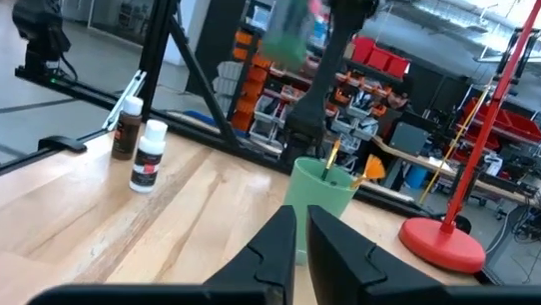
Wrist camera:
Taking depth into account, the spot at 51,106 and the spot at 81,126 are 0.45m apart.
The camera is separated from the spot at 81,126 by 2.71m.
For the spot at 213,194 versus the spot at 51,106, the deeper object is the spot at 51,106.
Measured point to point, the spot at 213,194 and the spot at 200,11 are 4.01m apart.
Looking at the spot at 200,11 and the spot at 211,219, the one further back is the spot at 200,11.
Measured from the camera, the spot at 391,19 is 4.41m away.
